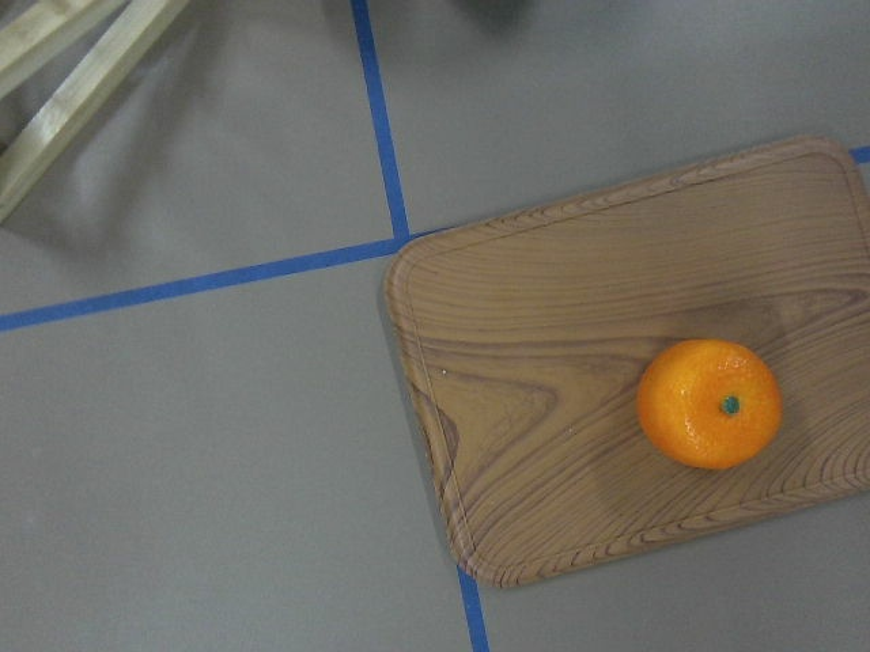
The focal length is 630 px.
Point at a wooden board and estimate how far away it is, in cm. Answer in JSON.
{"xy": [530, 315], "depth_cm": 38.7}
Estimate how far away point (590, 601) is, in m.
0.39
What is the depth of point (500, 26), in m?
0.41
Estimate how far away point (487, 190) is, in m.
0.40
